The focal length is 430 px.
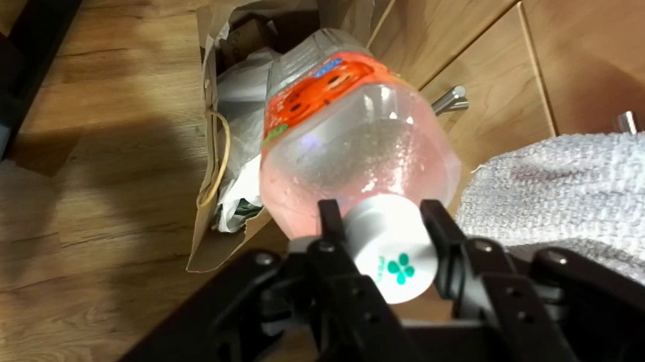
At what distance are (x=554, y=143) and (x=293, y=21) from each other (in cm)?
57.0

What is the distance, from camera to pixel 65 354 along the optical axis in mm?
804

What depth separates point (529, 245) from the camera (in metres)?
0.259

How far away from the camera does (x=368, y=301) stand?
9.5 cm

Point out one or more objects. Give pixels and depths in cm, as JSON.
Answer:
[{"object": "grey towel", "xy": [578, 196], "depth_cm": 22.2}, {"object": "floor", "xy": [91, 230], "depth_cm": 85.1}, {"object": "paper bag", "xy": [216, 248], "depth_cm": 49.1}, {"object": "bottle", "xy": [361, 137], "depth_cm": 19.3}]

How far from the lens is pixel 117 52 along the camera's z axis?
3.017 feet

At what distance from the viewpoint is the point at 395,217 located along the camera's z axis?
0.520 feet

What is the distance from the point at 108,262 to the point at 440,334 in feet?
2.920

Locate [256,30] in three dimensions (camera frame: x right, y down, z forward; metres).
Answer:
(-0.107, -0.244, 0.698)

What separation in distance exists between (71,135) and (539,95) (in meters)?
0.879

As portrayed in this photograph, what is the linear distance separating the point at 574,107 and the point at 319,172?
0.604 ft

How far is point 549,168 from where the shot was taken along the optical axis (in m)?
0.241

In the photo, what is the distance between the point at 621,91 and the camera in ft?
0.801

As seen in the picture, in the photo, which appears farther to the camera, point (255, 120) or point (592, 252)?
point (255, 120)

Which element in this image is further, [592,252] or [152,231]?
[152,231]

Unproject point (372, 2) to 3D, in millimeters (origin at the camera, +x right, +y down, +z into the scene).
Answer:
(50, -180, 440)

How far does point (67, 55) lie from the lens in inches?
35.37

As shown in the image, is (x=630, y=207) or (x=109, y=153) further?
(x=109, y=153)
